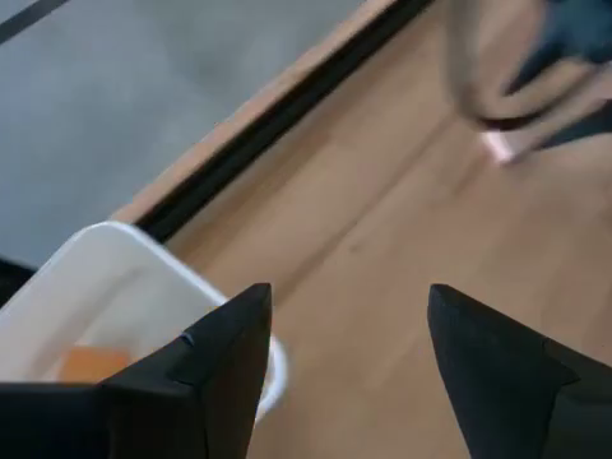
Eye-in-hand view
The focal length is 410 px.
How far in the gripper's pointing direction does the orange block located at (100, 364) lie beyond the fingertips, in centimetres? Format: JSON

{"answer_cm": 12.8}

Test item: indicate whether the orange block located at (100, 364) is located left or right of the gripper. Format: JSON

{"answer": "left"}

